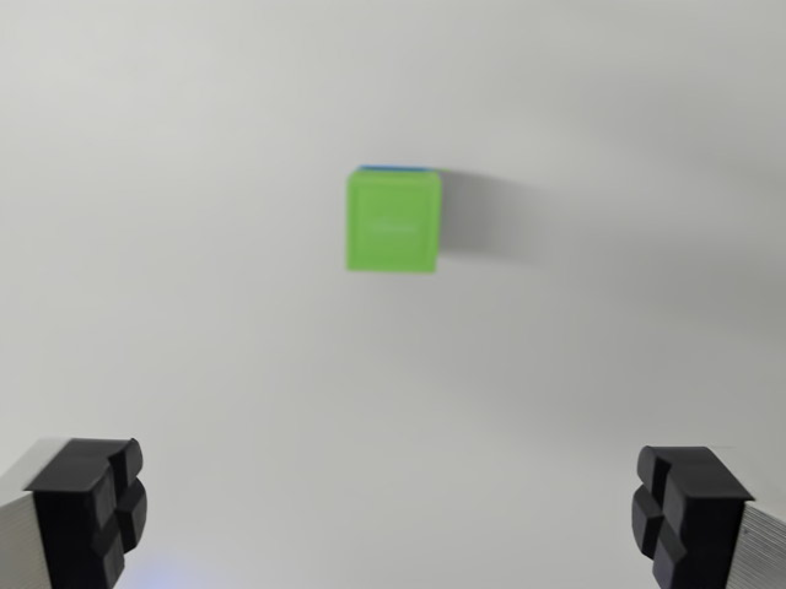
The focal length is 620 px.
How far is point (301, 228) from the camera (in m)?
0.46
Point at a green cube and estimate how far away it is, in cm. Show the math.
Pixel: (394, 203)
Opposite edges: (348, 218), (439, 221)
Size in pixels = sqrt((439 - 348)^2 + (221 - 218)^2) = 91 px
True size: about 5.2 cm
Distance from the camera = focal length * true size / size in pixels = 620 * 5.2 / 91 = 35.4 cm
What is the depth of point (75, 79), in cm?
43.4
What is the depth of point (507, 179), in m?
0.45
